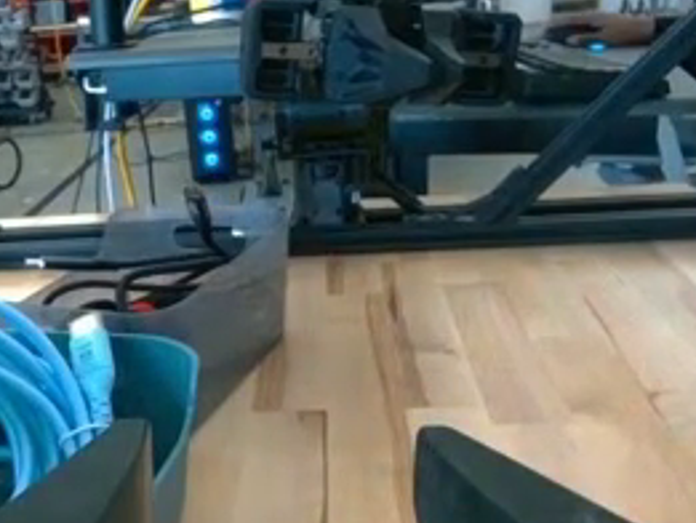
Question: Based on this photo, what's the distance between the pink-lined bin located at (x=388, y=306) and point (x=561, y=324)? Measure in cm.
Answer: I can't find the pink-lined bin in this picture.

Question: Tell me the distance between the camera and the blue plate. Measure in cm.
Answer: I can't tell, because I don't see any blue plate.

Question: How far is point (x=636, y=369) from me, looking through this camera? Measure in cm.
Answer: 49.3 cm from the camera.

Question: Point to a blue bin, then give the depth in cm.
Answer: (x=142, y=398), 37.3 cm

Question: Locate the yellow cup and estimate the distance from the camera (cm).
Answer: The camera can't see the yellow cup from here.

